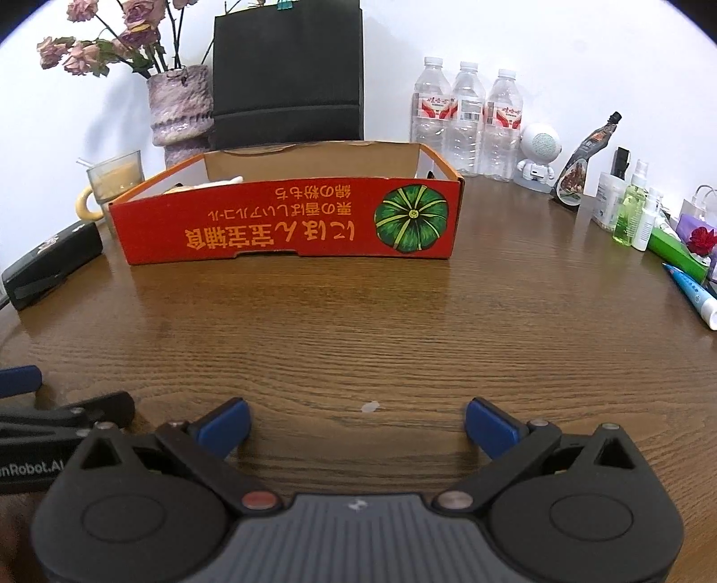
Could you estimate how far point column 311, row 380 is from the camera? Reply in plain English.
From the lens, point column 311, row 380 is about 17.4cm away.

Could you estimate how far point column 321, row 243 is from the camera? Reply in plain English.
From the lens, point column 321, row 243 is about 27.2cm away.

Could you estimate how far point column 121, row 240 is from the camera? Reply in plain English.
From the lens, point column 121, row 240 is about 26.6cm away.

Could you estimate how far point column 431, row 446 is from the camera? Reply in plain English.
From the lens, point column 431, row 446 is about 14.3cm away.

